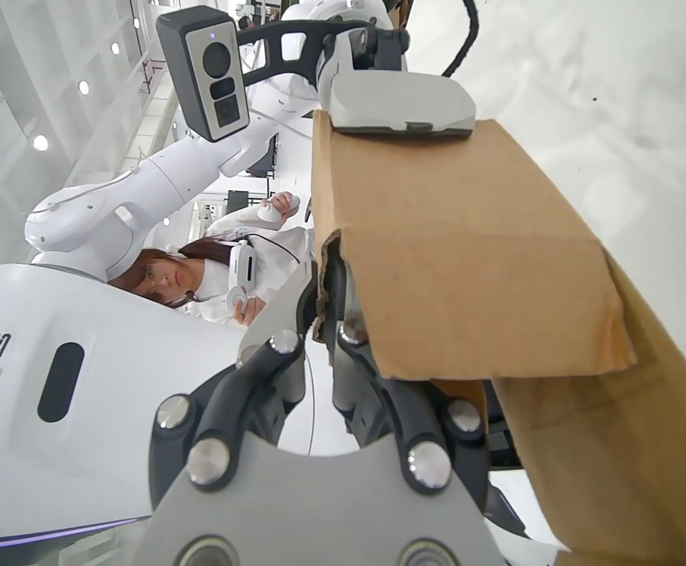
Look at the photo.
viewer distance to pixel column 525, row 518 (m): 0.608
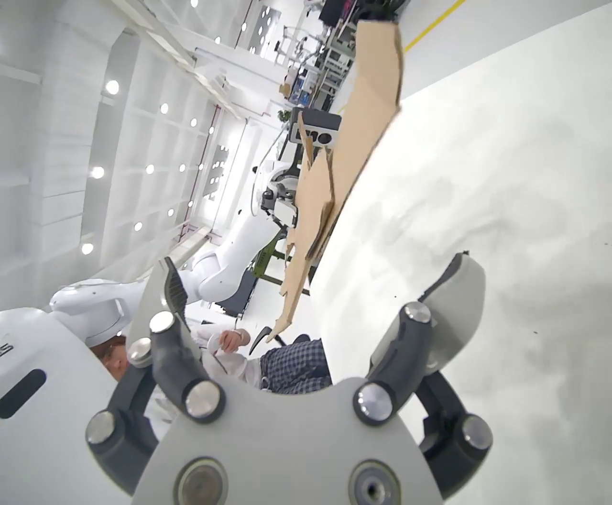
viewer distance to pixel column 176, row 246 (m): 6.637
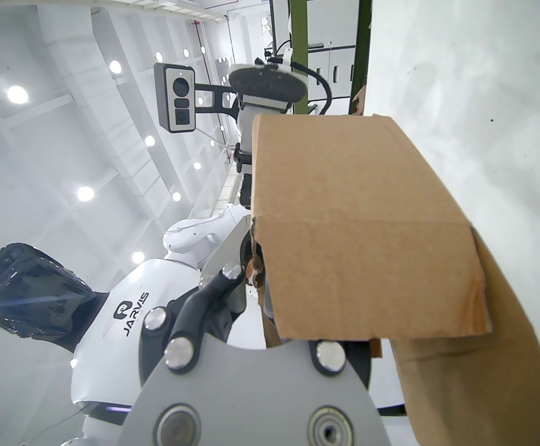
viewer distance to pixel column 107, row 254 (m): 3.928
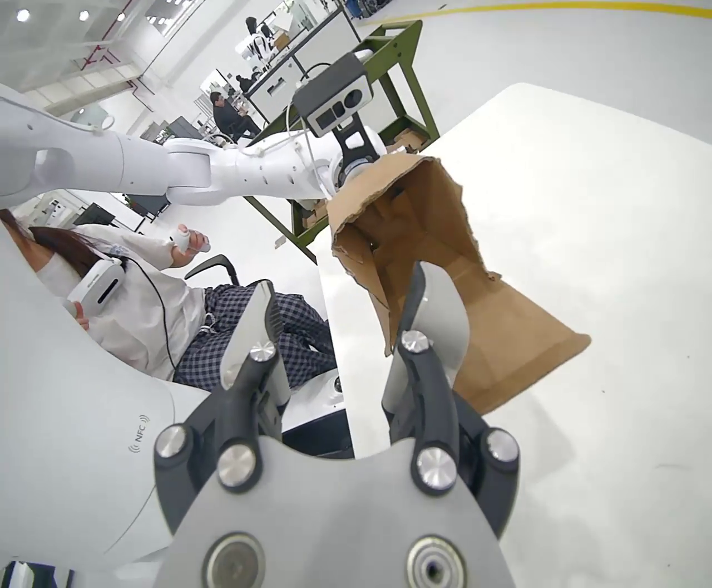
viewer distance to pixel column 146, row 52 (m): 4.859
